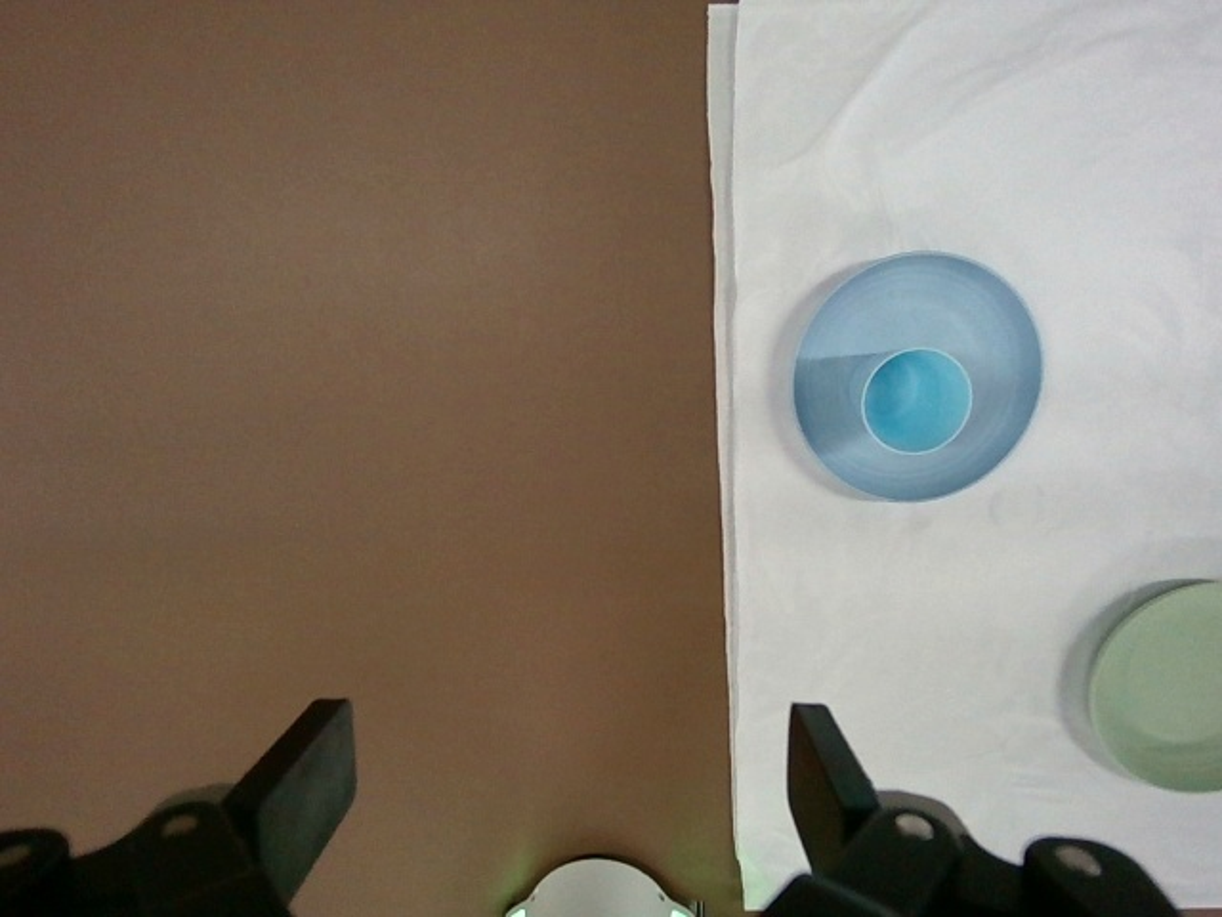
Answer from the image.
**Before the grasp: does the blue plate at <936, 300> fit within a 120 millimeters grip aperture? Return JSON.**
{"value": false}

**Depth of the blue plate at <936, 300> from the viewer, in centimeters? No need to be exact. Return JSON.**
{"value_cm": 58}

